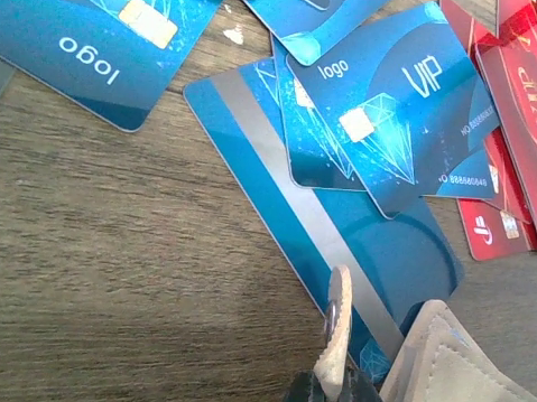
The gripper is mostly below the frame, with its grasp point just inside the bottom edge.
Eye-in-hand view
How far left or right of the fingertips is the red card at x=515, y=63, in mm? Roughly 83 mm right for the red card at x=515, y=63.
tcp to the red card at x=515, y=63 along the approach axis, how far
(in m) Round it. 0.14 m along the approach axis.
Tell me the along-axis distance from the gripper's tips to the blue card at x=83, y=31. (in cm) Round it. Roughly 3 cm.
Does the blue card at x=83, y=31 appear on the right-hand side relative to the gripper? No
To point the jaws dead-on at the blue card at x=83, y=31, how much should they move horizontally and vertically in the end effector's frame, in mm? Aligning the claw with the blue card at x=83, y=31 in gripper coordinates takes 51 mm left and 72 mm up.
